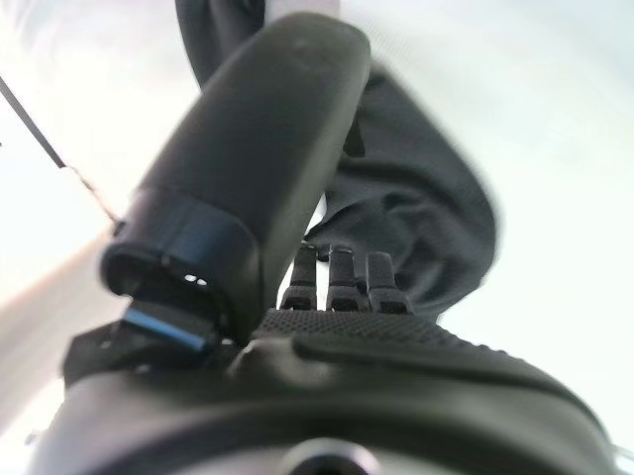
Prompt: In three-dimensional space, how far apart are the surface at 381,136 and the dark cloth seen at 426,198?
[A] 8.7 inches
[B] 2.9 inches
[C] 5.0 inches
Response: [B]

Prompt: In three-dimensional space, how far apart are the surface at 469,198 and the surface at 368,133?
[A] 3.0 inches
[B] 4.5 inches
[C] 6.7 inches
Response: [B]

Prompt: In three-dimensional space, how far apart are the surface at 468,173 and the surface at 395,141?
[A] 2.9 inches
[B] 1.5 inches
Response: [A]

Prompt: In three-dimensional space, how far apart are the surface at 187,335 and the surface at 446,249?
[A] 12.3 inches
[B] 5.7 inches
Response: [A]

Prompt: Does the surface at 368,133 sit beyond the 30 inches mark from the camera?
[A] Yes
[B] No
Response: [B]

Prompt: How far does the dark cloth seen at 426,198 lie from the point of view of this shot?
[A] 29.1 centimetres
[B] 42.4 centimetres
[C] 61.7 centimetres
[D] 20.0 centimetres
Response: [A]

